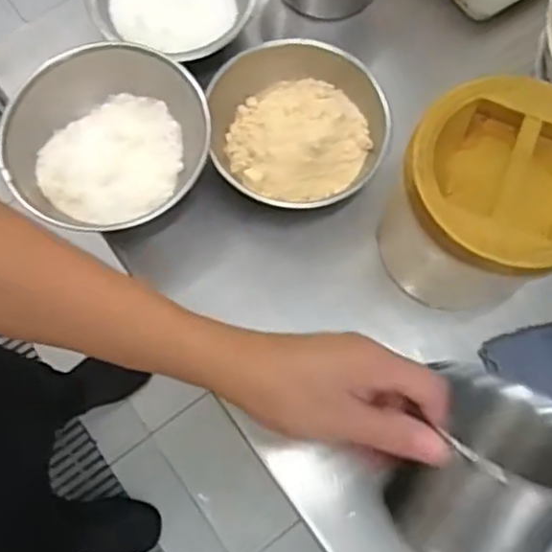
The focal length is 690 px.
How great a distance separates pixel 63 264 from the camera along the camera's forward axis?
37.5cm

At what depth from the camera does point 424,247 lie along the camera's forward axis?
620 mm

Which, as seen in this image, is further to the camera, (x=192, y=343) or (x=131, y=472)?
(x=131, y=472)

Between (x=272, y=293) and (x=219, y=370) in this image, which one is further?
(x=272, y=293)

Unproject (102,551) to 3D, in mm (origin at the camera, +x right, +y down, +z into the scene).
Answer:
(-329, 514, 1290)

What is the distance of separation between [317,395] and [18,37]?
1.614 feet

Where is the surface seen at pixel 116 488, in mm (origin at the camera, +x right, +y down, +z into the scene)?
(-312, 409, 1331)

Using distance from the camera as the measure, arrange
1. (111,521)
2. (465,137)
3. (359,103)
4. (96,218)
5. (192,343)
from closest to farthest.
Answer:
(192,343), (465,137), (96,218), (359,103), (111,521)

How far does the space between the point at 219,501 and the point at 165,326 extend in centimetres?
101.4

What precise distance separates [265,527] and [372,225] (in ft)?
2.807

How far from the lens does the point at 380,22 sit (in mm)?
701

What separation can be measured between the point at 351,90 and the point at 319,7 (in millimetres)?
96

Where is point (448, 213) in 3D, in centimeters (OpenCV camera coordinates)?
(11.3, -4.3, 46.8)

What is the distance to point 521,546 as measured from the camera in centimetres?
41.2

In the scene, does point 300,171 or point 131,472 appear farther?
point 131,472

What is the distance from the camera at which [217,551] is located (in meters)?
1.309

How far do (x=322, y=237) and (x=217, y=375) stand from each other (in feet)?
0.891

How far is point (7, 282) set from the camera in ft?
1.199

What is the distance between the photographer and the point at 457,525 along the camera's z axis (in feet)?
1.383

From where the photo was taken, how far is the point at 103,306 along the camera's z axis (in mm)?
384

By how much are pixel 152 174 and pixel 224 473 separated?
87.4 cm

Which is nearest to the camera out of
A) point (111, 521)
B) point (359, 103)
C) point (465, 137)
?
point (465, 137)

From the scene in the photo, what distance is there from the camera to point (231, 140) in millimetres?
621
